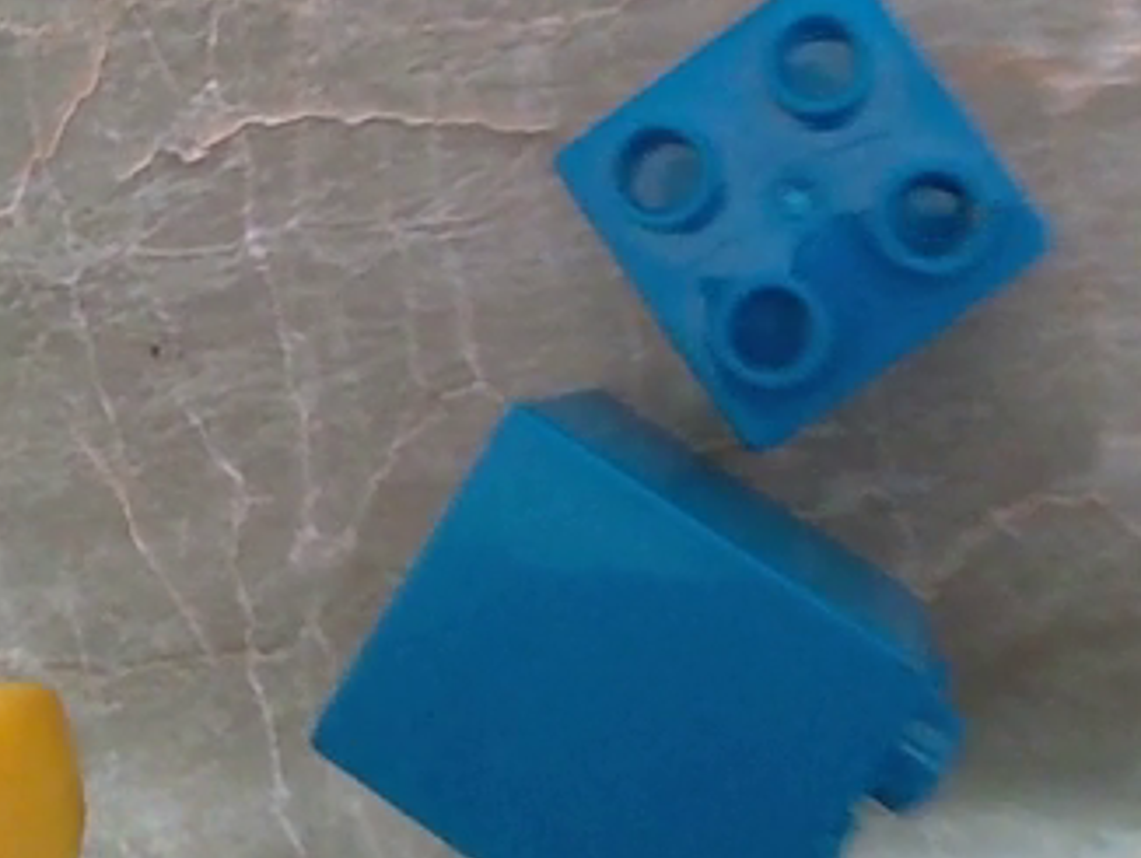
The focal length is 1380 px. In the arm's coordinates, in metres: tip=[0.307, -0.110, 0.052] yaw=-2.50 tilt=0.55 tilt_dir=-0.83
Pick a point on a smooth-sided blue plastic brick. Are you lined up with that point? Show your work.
Smooth-sided blue plastic brick: at (631, 688)
Going straight down, the gripper lands at: (723, 722)
Offset right in the picture ~ -0.007 m
Offset up in the picture ~ 0.003 m
Picture right, in the arm's axes = (cos(yaw), sin(yaw)) = (cos(-2.50), sin(-2.50)) = (-0.801, -0.598)
Picture up, in the arm's axes = (-sin(yaw), cos(yaw)) = (0.598, -0.801)
Move = offset right * picture right + offset up * picture up = -0.007 * (-0.801, -0.598) + 0.003 * (0.598, -0.801) = (0.007, 0.002) m
Target = tip + move = (0.307, -0.110) + (0.007, 0.002) = (0.314, -0.108) m
Length of the move = sqrt(0.007**2 + 0.002**2) = 0.007 m
Lined up (within 0.02 m)? 0.007 < 0.02, so yes
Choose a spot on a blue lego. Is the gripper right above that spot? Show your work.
Blue lego: at (796, 197)
Going straight down, the gripper lands at: (723, 722)
Offset right in the picture ~ 0.006 m
Offset up in the picture ~ 0.040 m
Picture right, in the arm's axes = (cos(yaw), sin(yaw)) = (cos(-2.50), sin(-2.50)) = (-0.801, -0.598)
Picture up, in the arm's axes = (-sin(yaw), cos(yaw)) = (0.598, -0.801)
Move = offset right * picture right + offset up * picture up = 0.006 * (-0.801, -0.598) + 0.040 * (0.598, -0.801) = (0.019, -0.036) m
Target = tip + move = (0.307, -0.110) + (0.019, -0.036) = (0.326, -0.146) m
Length of the move = sqrt(0.019**2 + (-0.036)**2) = 0.041 m
Lined up (within 0.02 m)? 0.041 >= 0.02, so no
